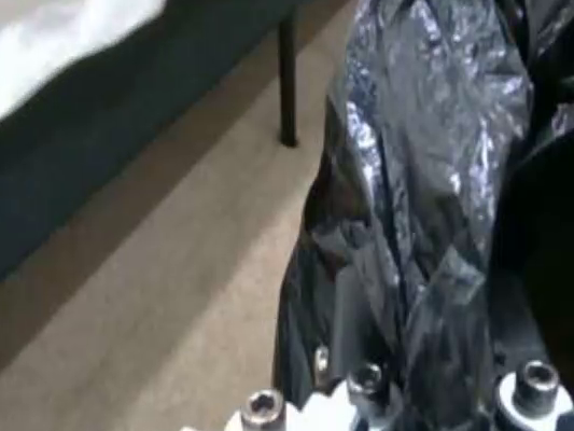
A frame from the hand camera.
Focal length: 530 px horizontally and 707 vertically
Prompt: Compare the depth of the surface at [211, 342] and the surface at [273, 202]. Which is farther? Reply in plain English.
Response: Of the two, the surface at [211, 342] and the surface at [273, 202], the farther is the surface at [273, 202].

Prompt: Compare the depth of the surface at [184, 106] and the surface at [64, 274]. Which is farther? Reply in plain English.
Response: Of the two, the surface at [184, 106] and the surface at [64, 274], the farther is the surface at [64, 274].

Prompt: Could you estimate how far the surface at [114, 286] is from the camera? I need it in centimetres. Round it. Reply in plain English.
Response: The z-distance from the camera to the surface at [114, 286] is 70 centimeters.

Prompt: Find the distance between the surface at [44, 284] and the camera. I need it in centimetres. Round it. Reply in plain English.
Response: The image puts the surface at [44, 284] at a depth of 70 centimeters.

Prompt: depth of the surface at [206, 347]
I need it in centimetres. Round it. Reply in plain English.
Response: The surface at [206, 347] lies at roughly 64 centimeters from the camera.

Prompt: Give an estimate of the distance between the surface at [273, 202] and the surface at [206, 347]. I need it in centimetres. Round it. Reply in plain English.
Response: The estimated distance from the surface at [206, 347] to the surface at [273, 202] is 21 centimeters.

